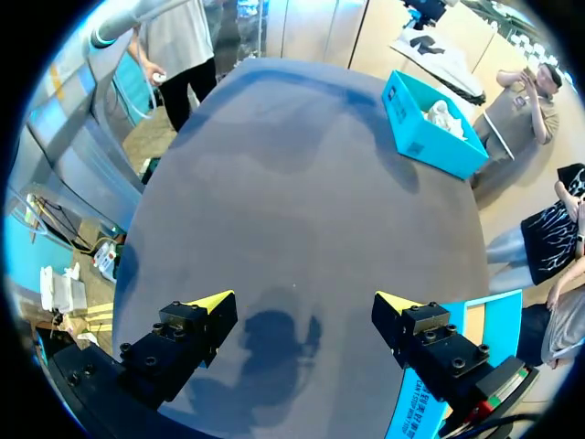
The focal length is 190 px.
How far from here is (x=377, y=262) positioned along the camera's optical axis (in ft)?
1.153

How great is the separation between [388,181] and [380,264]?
20.9cm

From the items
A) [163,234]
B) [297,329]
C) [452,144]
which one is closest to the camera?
[297,329]

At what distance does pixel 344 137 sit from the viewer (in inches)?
18.56

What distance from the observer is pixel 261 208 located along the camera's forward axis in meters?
0.366

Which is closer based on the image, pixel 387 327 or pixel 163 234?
pixel 387 327

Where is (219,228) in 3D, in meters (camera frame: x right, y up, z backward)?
(-0.163, -0.006, -0.341)

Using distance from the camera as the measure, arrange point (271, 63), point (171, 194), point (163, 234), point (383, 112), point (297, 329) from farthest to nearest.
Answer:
point (271, 63), point (383, 112), point (171, 194), point (163, 234), point (297, 329)

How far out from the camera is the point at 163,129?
1404 mm

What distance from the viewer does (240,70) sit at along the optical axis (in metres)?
0.598

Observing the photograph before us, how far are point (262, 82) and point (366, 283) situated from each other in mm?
723

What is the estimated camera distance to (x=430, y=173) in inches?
18.58

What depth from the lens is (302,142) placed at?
1.461 ft

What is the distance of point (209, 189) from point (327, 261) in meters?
0.282

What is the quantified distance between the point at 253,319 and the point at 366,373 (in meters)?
0.233

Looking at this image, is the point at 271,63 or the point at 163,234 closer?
the point at 163,234

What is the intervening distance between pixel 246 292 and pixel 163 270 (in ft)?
0.587

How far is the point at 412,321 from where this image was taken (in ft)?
0.220

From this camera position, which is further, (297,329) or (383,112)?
(383,112)

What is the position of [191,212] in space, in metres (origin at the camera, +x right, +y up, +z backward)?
(-0.233, 0.025, -0.345)

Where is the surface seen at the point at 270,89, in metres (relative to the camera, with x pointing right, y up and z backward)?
(-0.122, 0.470, -0.539)

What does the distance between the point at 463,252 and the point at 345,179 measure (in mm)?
384

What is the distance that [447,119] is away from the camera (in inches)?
18.20
